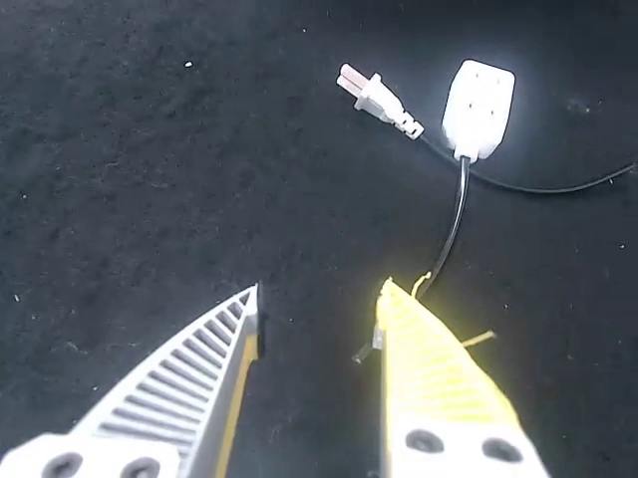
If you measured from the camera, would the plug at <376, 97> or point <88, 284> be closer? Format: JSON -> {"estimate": "point <88, 284>"}
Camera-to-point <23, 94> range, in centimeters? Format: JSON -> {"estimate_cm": 23.9}
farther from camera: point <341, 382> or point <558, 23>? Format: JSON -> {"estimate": "point <558, 23>"}
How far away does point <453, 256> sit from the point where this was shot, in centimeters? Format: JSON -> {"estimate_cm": 22.8}
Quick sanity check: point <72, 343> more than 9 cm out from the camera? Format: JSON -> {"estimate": true}
